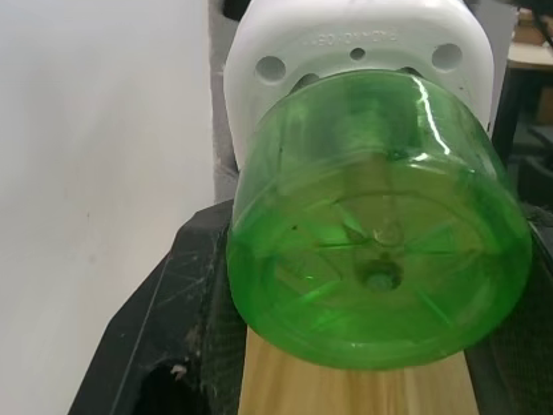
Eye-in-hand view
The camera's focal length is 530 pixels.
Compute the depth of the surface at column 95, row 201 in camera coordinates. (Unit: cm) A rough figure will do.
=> 39 cm
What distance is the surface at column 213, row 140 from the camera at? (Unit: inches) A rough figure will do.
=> 27 in
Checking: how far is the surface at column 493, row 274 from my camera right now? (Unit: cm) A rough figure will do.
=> 7 cm
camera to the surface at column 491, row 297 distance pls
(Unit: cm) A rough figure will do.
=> 7 cm
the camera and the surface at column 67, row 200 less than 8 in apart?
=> no
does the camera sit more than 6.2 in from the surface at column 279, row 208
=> no
